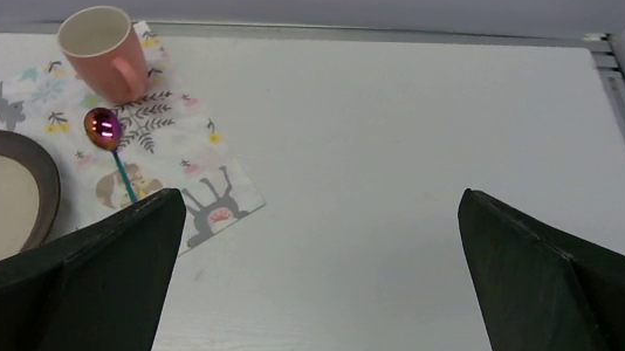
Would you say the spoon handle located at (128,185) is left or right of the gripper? Left
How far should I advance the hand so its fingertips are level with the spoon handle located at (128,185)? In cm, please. 21.1 cm
